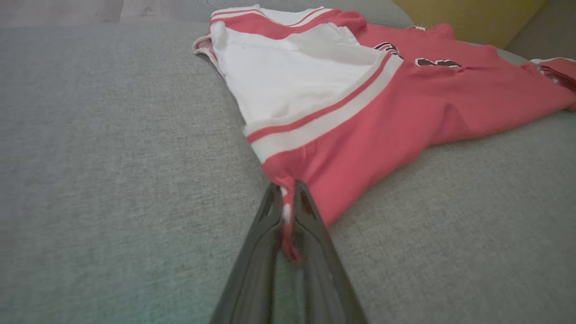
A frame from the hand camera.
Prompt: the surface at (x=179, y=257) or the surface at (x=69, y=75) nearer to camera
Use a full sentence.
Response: Of the surface at (x=179, y=257) and the surface at (x=69, y=75), the one in front from the camera's view is the surface at (x=179, y=257).

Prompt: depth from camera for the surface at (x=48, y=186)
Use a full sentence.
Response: The camera's distance to the surface at (x=48, y=186) comes out to 90 mm.

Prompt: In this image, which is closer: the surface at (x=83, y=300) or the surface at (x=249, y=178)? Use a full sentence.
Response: The nearer to the camera, of the surface at (x=83, y=300) and the surface at (x=249, y=178), is the surface at (x=83, y=300).

